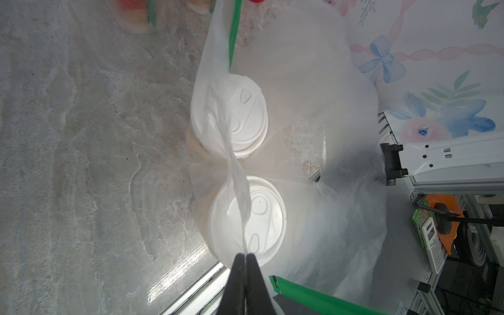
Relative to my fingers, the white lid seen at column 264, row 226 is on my right.
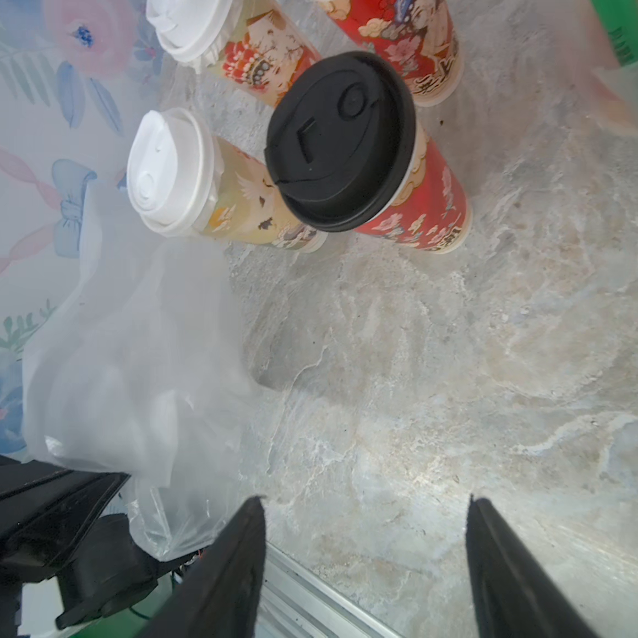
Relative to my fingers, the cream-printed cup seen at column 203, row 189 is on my left.
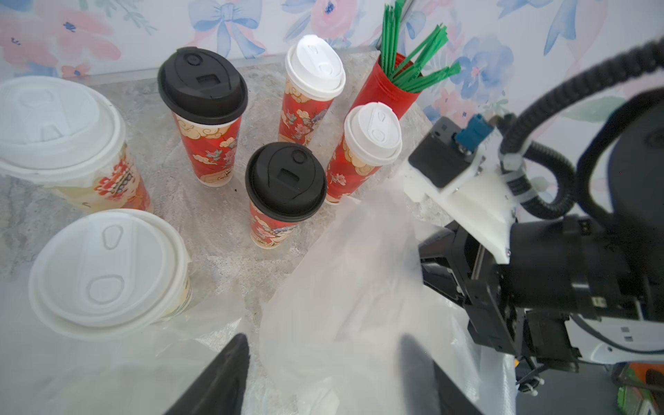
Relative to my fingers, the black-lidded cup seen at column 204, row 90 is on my left.
